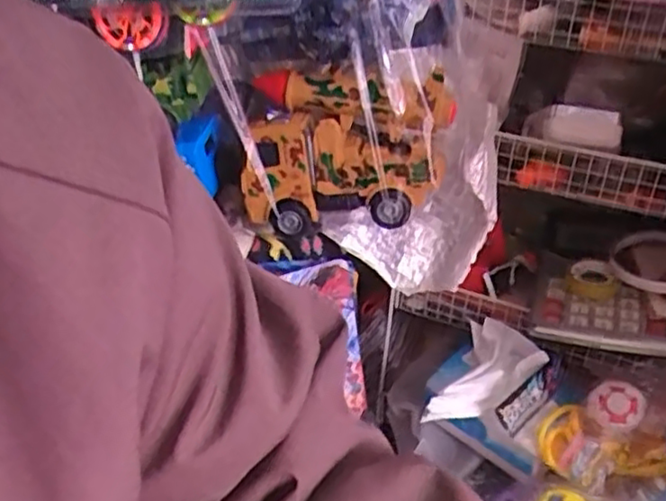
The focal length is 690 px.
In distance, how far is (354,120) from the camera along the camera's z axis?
0.494 metres

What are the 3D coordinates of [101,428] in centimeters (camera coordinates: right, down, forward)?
(-6.7, 5.1, 19.9)

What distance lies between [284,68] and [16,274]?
1.113 ft

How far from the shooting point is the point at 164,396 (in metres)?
0.239

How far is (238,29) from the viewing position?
44.8 centimetres

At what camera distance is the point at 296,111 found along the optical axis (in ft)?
1.630

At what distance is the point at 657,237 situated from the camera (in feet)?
1.968

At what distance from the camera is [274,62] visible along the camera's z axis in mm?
478

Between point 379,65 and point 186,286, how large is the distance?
25.9 centimetres

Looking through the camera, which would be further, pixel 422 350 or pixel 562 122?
pixel 422 350

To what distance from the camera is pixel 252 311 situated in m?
0.277

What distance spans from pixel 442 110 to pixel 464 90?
62 millimetres

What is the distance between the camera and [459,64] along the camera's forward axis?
499 millimetres

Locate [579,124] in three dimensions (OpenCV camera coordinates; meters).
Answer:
(0.185, -0.094, 0.516)

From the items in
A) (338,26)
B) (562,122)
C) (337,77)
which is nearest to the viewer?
(338,26)

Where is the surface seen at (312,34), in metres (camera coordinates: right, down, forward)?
(-0.013, -0.138, 0.439)

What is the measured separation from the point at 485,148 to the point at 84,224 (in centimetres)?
38.9

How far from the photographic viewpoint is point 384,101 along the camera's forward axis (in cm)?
47.2

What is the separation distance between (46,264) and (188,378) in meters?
0.080

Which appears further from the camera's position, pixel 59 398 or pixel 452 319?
pixel 452 319

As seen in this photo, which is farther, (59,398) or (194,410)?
(194,410)

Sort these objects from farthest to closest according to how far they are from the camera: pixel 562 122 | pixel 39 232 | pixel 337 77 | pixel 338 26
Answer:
pixel 562 122 → pixel 337 77 → pixel 338 26 → pixel 39 232

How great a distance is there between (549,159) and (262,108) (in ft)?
0.783
